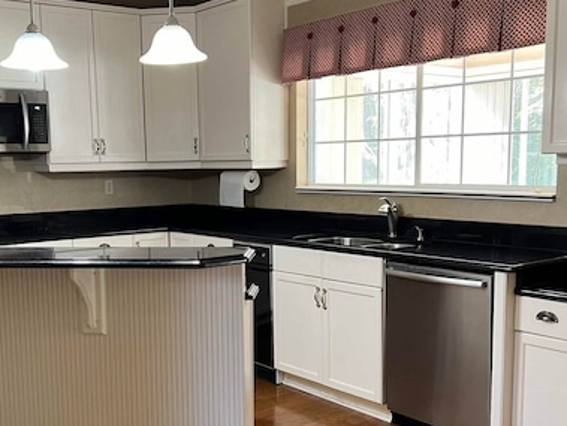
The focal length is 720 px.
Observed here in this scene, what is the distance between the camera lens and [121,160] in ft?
16.1

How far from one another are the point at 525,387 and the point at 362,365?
85cm

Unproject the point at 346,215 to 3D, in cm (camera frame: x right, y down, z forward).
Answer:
(38, 2, 446)

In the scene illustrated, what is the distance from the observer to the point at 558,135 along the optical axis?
314 centimetres

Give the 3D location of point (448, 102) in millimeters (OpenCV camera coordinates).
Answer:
(876, -591, 4017)

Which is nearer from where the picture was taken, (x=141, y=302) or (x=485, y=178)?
(x=141, y=302)

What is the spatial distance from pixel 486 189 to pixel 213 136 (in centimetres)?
188

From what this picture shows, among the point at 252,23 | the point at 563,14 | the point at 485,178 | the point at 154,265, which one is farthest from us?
the point at 252,23

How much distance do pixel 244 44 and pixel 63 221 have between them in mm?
1761

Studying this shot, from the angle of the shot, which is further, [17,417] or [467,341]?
[467,341]

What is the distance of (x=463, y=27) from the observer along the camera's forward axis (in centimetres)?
373

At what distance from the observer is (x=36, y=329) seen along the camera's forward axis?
248 cm

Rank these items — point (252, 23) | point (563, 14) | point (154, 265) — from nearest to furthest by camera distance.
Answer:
1. point (154, 265)
2. point (563, 14)
3. point (252, 23)

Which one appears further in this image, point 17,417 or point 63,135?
point 63,135

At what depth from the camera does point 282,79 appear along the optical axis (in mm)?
4708

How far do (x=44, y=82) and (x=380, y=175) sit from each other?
2191mm

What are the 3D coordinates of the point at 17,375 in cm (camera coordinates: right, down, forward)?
(-96, 59, 250)

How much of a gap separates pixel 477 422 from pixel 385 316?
2.13 feet

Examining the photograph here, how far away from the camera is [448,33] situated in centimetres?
380

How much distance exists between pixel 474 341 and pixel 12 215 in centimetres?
313

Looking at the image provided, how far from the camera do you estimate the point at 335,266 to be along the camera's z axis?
12.4ft

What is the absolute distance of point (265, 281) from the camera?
13.9 feet

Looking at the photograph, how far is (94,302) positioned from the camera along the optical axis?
2423 millimetres
